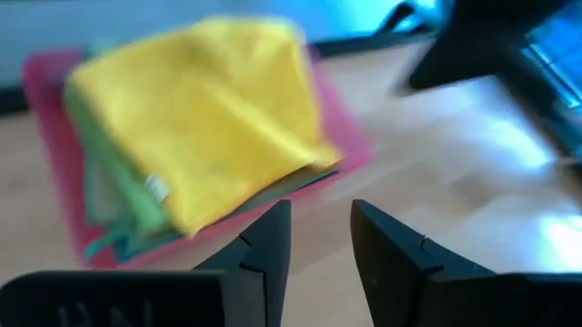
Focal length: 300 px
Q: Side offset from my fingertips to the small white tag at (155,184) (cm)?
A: 11 centimetres to the left or so.
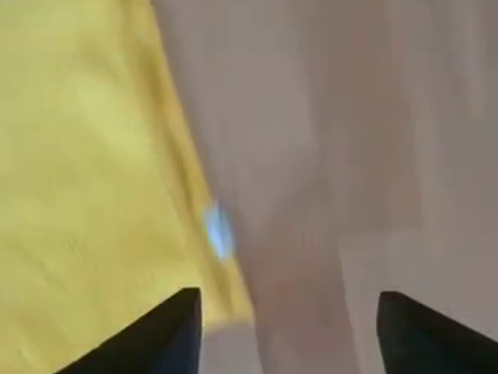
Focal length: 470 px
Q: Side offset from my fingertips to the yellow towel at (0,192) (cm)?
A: 13 centimetres to the left or so.
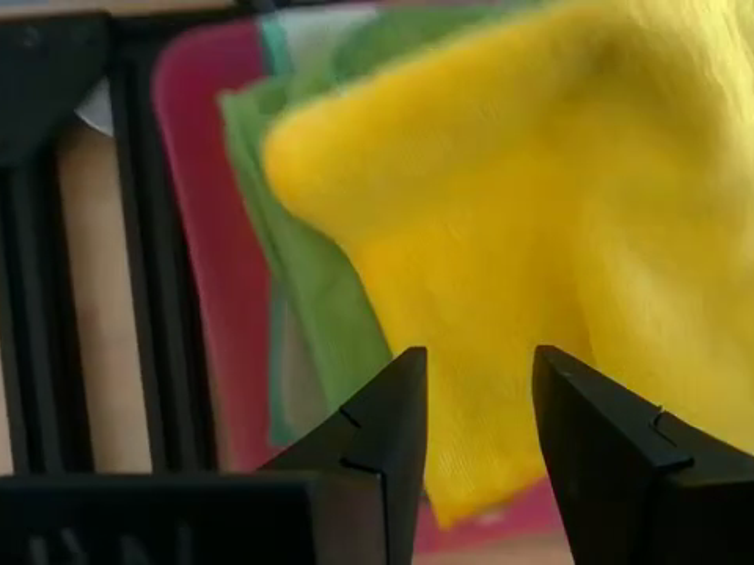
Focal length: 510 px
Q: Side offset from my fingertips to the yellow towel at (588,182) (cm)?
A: 4 centimetres to the right or so.
